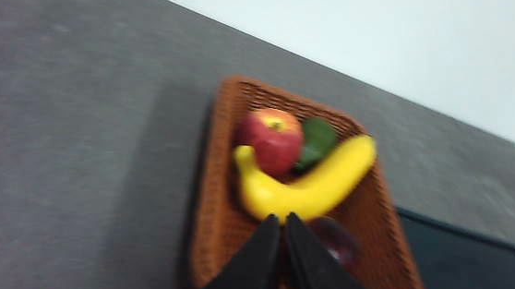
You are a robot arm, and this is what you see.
**Looking at the picture, would you say the brown wicker basket at (388, 270) is left or right of the red apple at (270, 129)?**
right

**Say right or left: where are the gripper jaws relative to the green fruit at (319, 136) in the photo?**
left

**Is it necessary for the banana to move right to become aligned with the motionless gripper?**
no

**If the camera-carrying gripper advances 460 mm, do the fingertips travel past the point even with the green fruit at (319, 136)?**
yes

**Is advancing the gripper 100 mm too little to take its fingertips up to the red apple?**
yes

